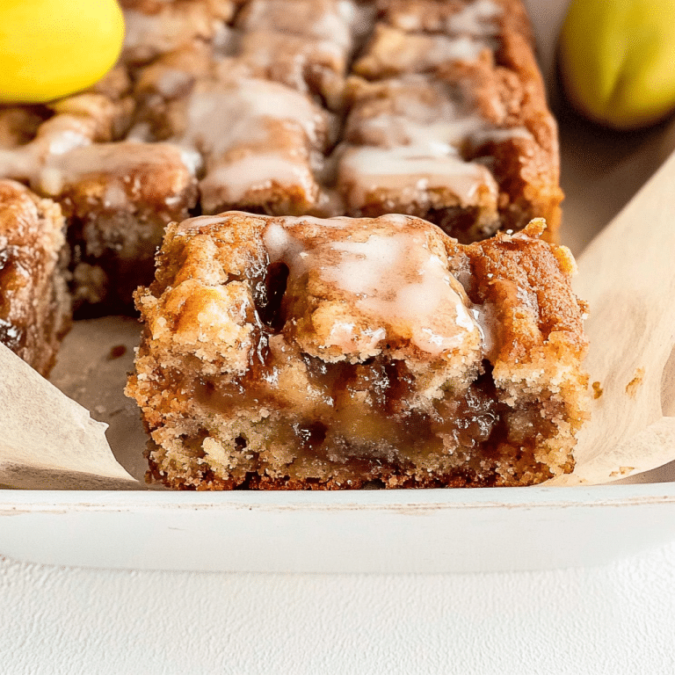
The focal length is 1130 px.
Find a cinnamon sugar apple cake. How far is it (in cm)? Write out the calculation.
Pixel: (359, 356)
Edge pixels: (141, 349), (580, 359)
Size in the image = √((580 − 141)² + (359 − 349)²) = 439 px
Real size ≈ 7.0 cm
Depth = focal length × real size ÷ size in the image = 1130 × 7.0 ÷ 439 = 18.0 cm
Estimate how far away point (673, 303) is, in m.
0.200
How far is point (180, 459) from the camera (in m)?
0.186
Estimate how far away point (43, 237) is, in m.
0.212
